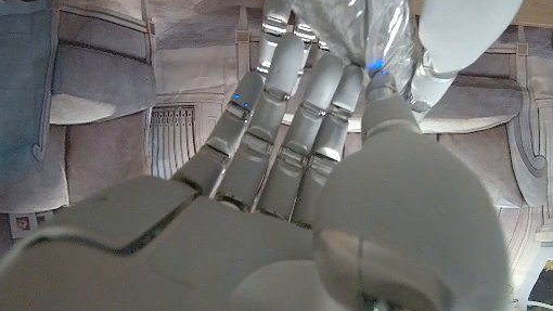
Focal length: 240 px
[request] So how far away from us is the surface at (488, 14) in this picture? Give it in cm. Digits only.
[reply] 10.7
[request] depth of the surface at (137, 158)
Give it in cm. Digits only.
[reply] 54.4
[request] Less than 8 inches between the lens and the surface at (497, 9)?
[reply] yep
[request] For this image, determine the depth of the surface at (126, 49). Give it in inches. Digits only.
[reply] 20.2
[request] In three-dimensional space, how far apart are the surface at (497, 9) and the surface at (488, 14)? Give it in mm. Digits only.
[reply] 3
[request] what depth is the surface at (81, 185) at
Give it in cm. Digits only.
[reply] 55.0
